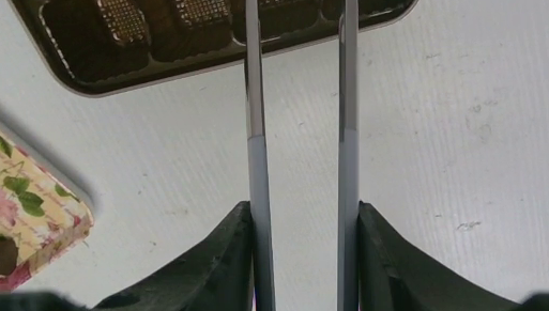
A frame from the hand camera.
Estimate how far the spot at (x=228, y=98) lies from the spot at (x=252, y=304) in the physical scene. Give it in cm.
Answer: ~18.5 centimeters
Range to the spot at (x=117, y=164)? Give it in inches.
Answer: Somewhere near 12.9 inches.
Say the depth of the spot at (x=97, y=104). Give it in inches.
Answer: Estimated at 12.0 inches.
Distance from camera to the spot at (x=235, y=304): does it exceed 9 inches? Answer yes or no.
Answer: no
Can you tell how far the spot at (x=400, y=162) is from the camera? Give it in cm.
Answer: The camera is 30.5 centimeters from the spot at (x=400, y=162).
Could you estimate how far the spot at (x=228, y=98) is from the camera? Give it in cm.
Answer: The spot at (x=228, y=98) sits about 29.3 centimeters away.
